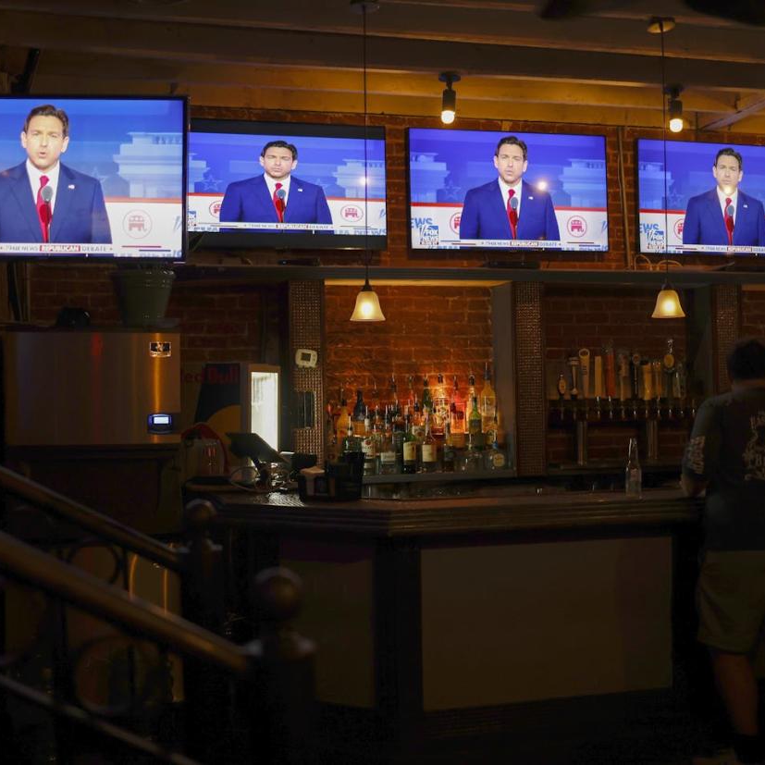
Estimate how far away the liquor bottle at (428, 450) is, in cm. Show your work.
Opposite edges: (427, 429), (429, 472)
Real size ≈ 26.6 cm
Size in pixels = √((429 - 427)² + (472 - 429)²) = 43 px
Focal length ≈ 1060 px
Distance from the camera = focal length × real size / size in pixels = 1060 × 26.6 / 43 = 655.7 cm
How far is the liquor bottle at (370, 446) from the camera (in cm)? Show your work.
Opposite edges: (369, 419), (368, 475)
Real size ≈ 34.6 cm
Size in pixels = √((369 - 368)² + (475 - 419)²) = 56 px
Distance from the camera = focal length × real size / size in pixels = 1060 × 34.6 / 56 = 654.9 cm
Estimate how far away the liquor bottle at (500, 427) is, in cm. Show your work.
Opposite edges: (498, 408), (499, 446)
Real size ≈ 24.4 cm
Size in pixels = √((499 - 498)² + (446 - 408)²) = 38 px
Distance from the camera = focal length × real size / size in pixels = 1060 × 24.4 / 38 = 680.6 cm
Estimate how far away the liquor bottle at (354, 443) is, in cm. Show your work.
Opposite edges: (352, 423), (352, 458)
Real size ≈ 22.3 cm
Size in pixels = 458 - 423 = 35 px
Distance from the camera = focal length × real size / size in pixels = 1060 × 22.3 / 35 = 675.4 cm
